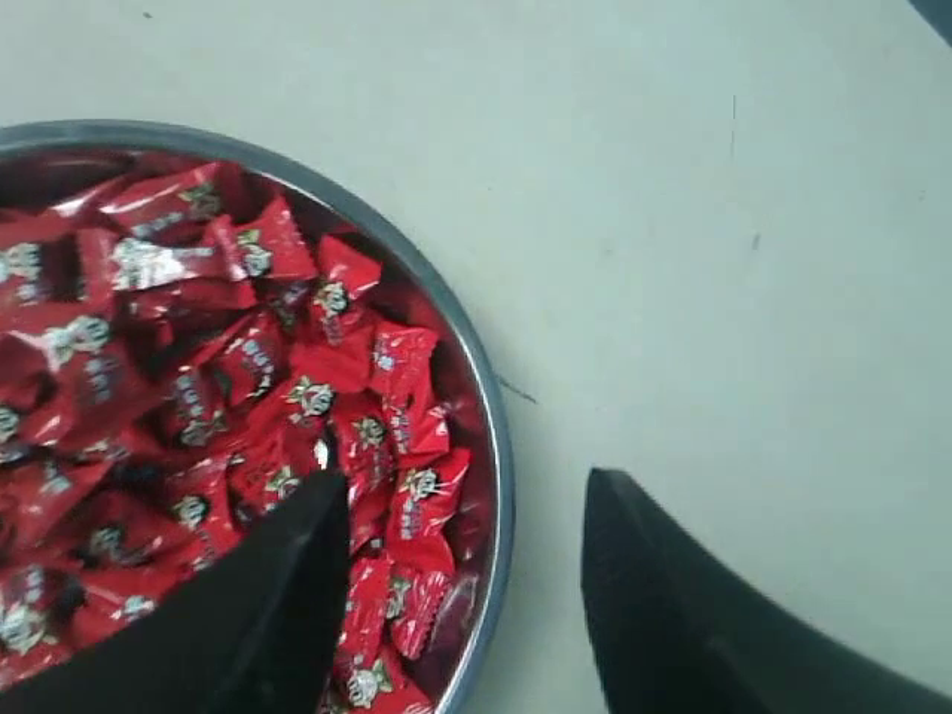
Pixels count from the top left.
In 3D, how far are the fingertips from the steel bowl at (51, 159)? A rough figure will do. 169 mm
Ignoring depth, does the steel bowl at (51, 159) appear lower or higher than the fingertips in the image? higher
